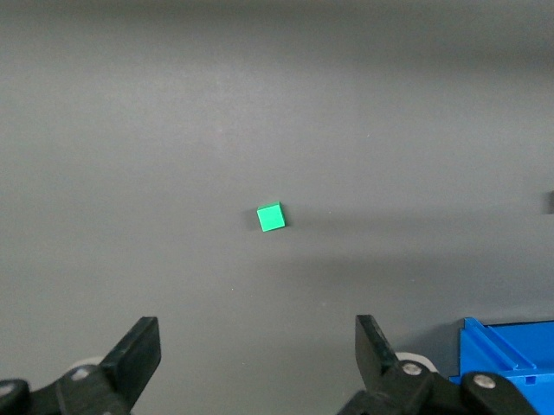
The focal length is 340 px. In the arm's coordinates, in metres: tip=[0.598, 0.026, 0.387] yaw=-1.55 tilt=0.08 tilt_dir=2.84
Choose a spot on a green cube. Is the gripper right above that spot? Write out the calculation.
Green cube: at (270, 213)
Going straight down, the gripper lands at: (278, 214)
Offset right in the picture ≈ -0.013 m
Offset up in the picture ≈ 0.001 m
Picture right, in the arm's axes = (cos(yaw), sin(yaw)) = (cos(-1.55), sin(-1.55)) = (0.021, -1.000)
Picture up, in the arm's axes = (-sin(yaw), cos(yaw)) = (1.000, 0.021)
Move = offset right * picture right + offset up * picture up = -0.013 * (0.021, -1.000) + 0.001 * (1.000, 0.021) = (0.001, 0.013) m
Goal = tip + move = (0.598, 0.026) + (0.001, 0.013) = (0.599, 0.039) m
Length of the move = sqrt(0.001^2 + 0.013^2) = 0.013 m
Lined up (within 0.02 m)? 0.013 < 0.02, so yes
